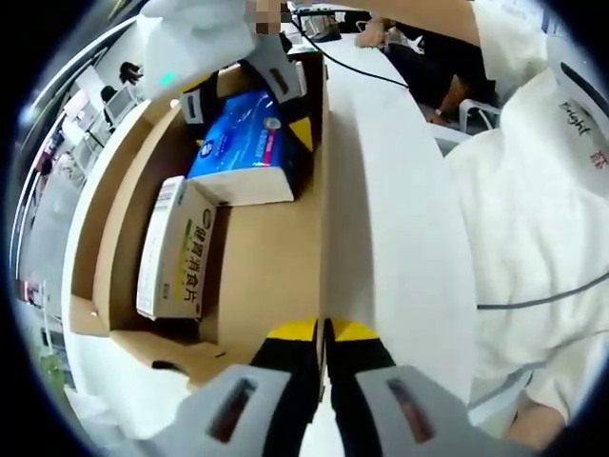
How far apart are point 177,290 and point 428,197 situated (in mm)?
251

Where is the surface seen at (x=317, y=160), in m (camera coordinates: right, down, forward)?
(0.000, -0.075, 0.205)

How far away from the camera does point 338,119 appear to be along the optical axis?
23.6cm

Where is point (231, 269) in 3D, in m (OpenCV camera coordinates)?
(-0.080, 0.036, 0.173)

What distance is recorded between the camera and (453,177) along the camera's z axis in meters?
0.193

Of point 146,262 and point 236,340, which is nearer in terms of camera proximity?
point 146,262

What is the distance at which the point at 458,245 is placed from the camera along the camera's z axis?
6.33 inches

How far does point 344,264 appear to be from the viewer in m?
0.168

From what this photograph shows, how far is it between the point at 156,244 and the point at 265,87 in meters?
0.155

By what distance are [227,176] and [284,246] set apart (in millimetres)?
77

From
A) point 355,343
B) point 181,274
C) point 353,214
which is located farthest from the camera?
point 353,214

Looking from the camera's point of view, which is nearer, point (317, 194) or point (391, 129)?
point (317, 194)

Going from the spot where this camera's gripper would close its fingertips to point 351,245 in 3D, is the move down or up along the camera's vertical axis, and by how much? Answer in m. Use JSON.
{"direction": "up", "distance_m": 0.038}

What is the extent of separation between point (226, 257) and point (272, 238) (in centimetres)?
5.0

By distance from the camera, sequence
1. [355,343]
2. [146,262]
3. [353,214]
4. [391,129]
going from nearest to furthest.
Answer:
[355,343]
[146,262]
[353,214]
[391,129]

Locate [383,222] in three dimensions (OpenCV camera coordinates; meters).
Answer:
(0.061, -0.008, 0.178)

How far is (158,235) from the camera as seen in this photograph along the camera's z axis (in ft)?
0.395

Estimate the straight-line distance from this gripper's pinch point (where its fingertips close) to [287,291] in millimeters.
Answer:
42

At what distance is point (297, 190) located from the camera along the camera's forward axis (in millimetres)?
194

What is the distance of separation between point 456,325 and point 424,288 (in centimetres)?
5.0

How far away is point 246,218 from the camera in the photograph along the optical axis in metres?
0.190

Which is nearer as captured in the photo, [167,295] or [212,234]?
[167,295]

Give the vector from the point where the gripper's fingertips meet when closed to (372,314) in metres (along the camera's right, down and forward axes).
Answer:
(0.048, 0.018, 0.025)

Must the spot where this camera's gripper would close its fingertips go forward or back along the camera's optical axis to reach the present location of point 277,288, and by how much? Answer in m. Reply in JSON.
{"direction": "forward", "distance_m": 0.038}

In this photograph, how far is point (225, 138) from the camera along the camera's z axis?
0.152 m

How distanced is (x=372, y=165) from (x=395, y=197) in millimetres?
45

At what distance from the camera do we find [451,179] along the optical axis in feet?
0.616
